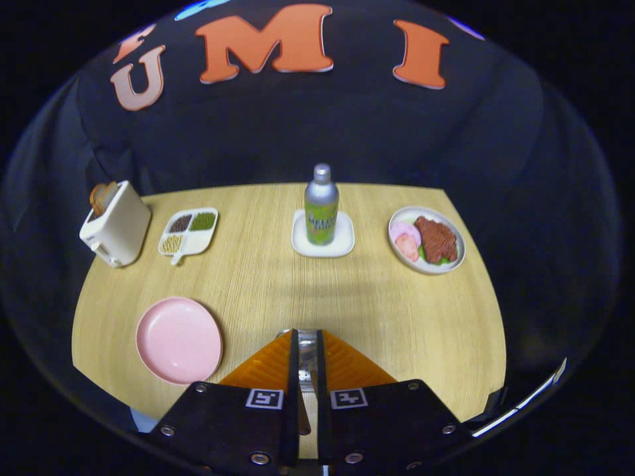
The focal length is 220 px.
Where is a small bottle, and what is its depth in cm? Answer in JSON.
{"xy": [321, 190], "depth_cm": 34.6}
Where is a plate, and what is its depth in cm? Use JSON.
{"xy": [180, 344], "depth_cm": 32.5}
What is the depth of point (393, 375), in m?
0.285
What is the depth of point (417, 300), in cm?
37.2
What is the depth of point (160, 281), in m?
0.422
